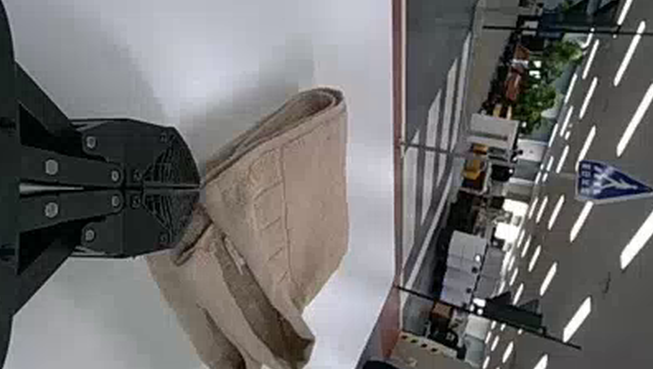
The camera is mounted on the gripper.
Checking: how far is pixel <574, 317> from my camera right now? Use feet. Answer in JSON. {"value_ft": 19.9}
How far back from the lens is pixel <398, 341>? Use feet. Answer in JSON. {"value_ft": 21.7}
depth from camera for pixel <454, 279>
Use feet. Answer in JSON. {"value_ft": 29.7}
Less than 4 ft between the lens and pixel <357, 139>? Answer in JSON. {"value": true}
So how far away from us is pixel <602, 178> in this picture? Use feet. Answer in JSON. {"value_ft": 9.4}
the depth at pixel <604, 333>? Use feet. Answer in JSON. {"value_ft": 16.1}
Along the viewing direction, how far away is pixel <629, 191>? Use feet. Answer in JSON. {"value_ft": 8.9}
